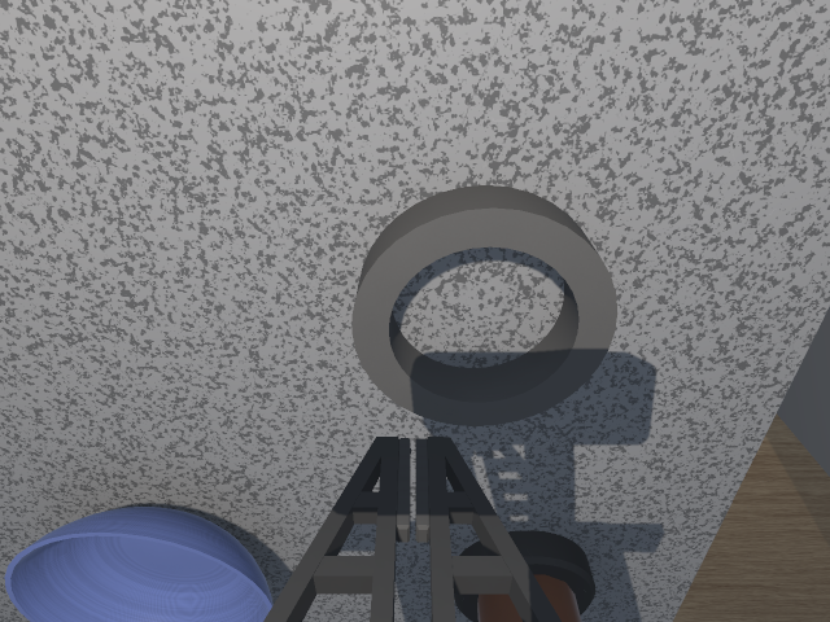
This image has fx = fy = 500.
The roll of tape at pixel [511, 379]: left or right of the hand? right
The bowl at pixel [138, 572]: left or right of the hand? left
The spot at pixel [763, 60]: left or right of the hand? right
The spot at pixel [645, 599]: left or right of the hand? right
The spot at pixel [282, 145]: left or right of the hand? left
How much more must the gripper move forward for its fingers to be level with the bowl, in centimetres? 11.3 cm
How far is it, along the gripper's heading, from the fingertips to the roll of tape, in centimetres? 10.5 cm
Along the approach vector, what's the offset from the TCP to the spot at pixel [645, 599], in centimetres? 11.4 cm
